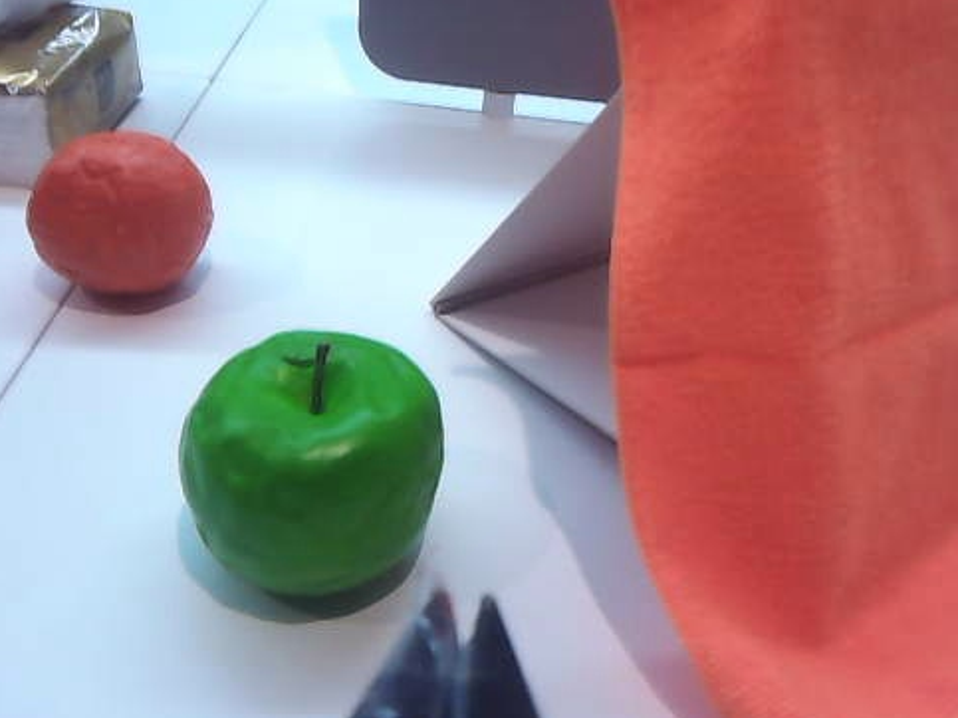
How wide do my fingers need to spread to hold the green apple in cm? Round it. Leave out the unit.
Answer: 8
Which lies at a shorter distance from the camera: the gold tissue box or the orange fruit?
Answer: orange fruit
